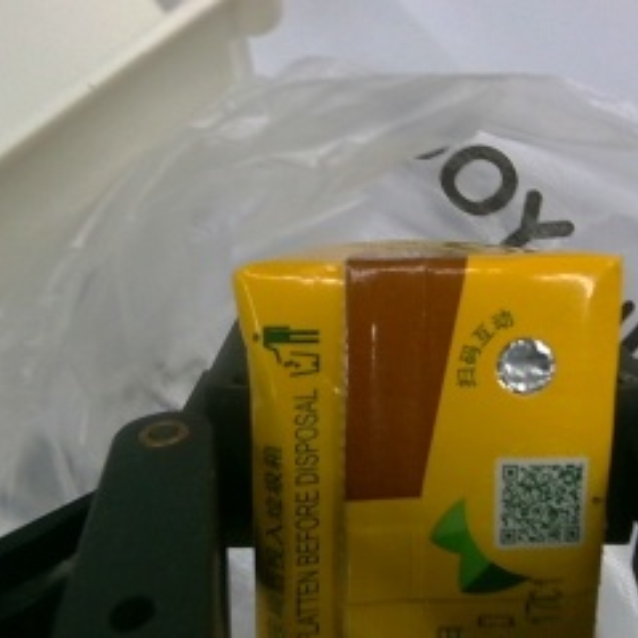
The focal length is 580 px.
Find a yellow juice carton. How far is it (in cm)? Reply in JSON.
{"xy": [431, 349], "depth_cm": 6.9}
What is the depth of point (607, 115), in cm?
15.9
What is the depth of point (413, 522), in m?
0.072
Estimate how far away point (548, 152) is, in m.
0.215
